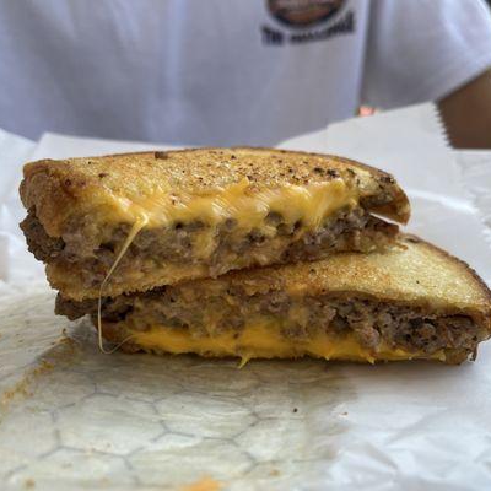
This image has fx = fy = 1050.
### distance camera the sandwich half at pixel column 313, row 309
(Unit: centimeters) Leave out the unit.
31.2

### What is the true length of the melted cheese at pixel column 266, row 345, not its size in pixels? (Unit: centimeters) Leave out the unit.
9.5

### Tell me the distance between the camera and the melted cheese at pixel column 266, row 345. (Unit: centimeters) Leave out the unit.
31.5

